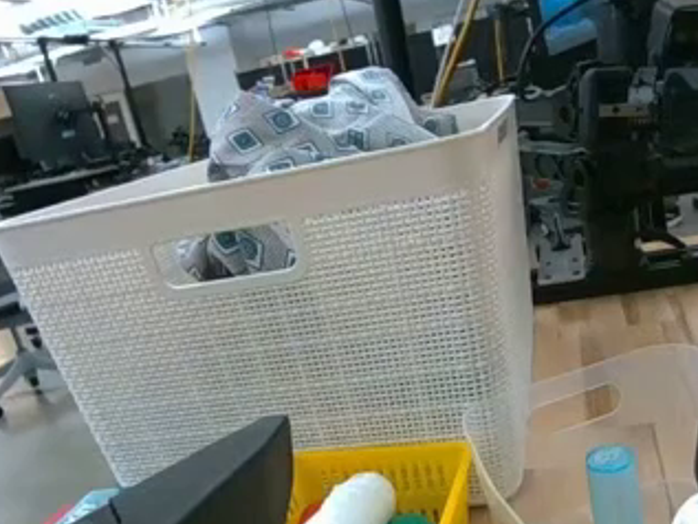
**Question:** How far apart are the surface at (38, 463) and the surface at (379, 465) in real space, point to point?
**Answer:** approximately 2.779 m

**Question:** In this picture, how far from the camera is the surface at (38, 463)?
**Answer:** approximately 2.823 m

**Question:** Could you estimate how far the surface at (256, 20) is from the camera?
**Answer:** approximately 4.952 m

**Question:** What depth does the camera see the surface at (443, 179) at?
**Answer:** approximately 0.382 m

